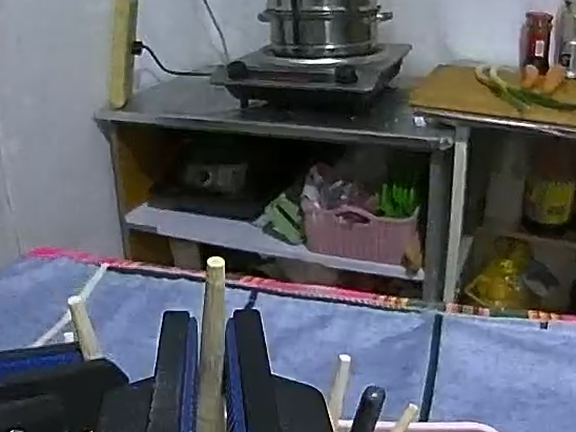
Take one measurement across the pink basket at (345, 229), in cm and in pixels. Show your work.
Real span ≈ 22.5 cm
Edges: (304, 226), (419, 241)
Apparent span = √((419 - 304)² + (241 - 226)²) = 116 px
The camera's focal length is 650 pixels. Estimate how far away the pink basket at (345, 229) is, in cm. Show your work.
Depth = focal length × real span / apparent span = 650 × 22.5 / 116 = 126.1 cm
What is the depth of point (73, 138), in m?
1.329
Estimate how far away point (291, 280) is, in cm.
138.9
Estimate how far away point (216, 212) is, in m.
1.425
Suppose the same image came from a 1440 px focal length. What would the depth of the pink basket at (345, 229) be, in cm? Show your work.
Depth = focal length × real span / apparent span = 1440 × 22.5 / 116 = 279.3 cm
